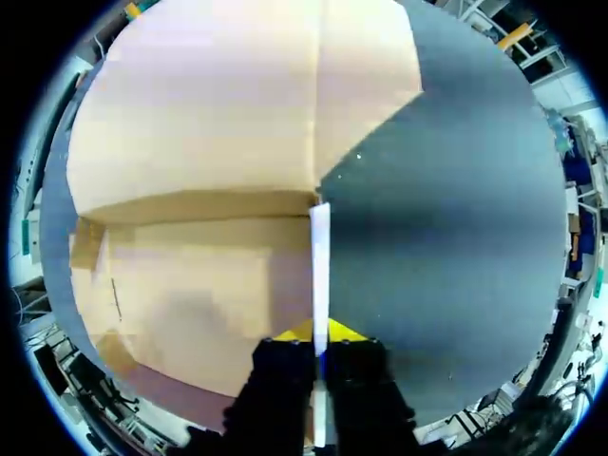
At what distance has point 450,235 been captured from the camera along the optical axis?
0.12m

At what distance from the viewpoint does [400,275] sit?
0.400ft

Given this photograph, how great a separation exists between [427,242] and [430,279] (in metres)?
0.03

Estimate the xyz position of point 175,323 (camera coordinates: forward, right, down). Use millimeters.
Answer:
(116, -110, 62)

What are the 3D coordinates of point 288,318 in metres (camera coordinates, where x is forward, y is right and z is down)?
(0.119, -0.019, 0.047)

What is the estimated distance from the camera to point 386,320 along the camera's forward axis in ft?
0.41

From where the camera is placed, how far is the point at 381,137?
11.5cm

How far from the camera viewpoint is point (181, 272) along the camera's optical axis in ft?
0.37

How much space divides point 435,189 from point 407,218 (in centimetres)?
3.4

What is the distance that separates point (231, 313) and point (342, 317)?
0.240 feet

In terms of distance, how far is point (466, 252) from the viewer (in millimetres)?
124

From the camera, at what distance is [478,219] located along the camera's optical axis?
124 mm

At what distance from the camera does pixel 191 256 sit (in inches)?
4.47

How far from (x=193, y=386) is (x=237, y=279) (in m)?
0.12

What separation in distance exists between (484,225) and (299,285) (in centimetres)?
15.6

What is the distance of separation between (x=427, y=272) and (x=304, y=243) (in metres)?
0.09

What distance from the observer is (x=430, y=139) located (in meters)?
0.12

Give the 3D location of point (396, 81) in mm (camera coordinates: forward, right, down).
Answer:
(111, 64, -131)
